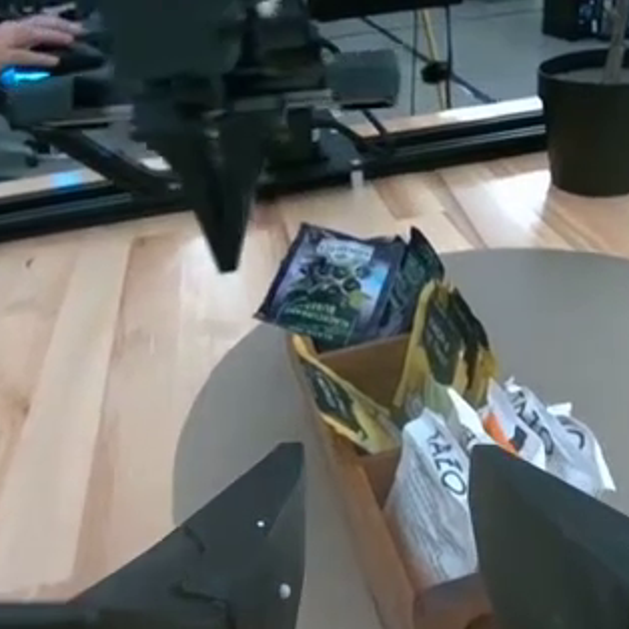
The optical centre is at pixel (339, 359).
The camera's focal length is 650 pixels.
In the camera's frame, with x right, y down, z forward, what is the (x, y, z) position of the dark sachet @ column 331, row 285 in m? (-0.001, -0.039, 0.336)
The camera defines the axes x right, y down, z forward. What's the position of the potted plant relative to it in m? (0.214, -0.209, 0.498)
